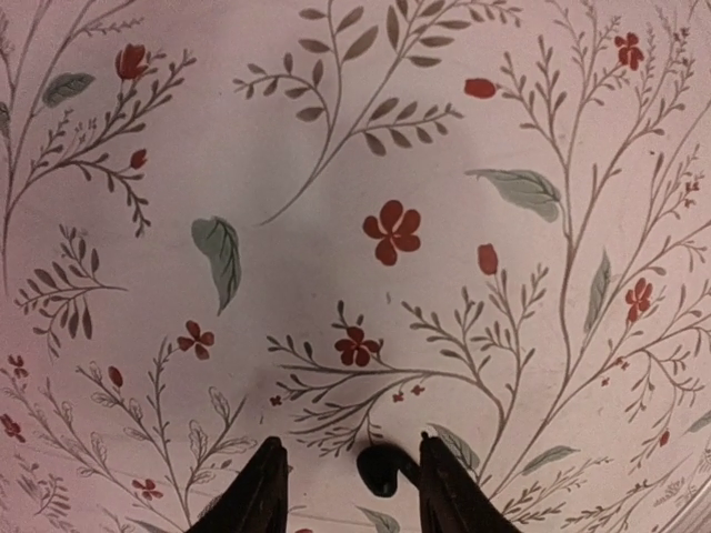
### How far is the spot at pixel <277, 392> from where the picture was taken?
Roughly 11.4 centimeters.

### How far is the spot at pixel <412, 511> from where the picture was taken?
Roughly 12.9 centimeters.

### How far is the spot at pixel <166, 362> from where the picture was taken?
Roughly 11.1 centimeters.

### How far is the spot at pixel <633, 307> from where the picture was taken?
Roughly 11.1 centimeters.

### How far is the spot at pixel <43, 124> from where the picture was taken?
Roughly 9.1 centimeters.

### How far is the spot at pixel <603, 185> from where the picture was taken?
Roughly 10.1 centimeters.

